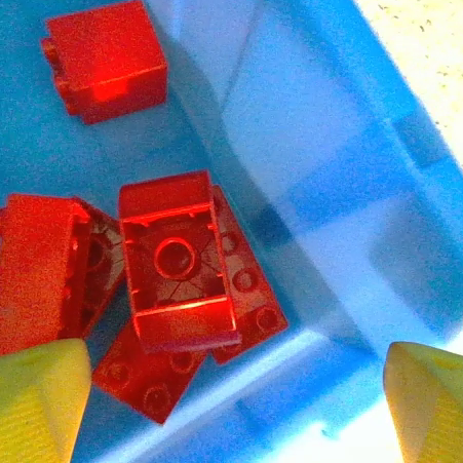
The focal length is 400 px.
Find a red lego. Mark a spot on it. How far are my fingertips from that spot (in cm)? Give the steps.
Where the fingertips would meet: at (235, 362), depth ≈ 9.3 cm
Red lego: at (103, 51), depth ≈ 15.4 cm
Forward = object depth − fingertip depth = 15.4 − 9.3 = 6.1 cm
Right of the fingertips ≈ -5.1 cm
Down from the fingertips ≈ -9.8 cm
Total distance = √(forward² + right² + down²) = √(6.1² + (-5.1)² + (-9.8)²) = 12.6 cm
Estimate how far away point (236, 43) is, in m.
0.117
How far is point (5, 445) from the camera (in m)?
0.062
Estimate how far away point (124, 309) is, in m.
0.161
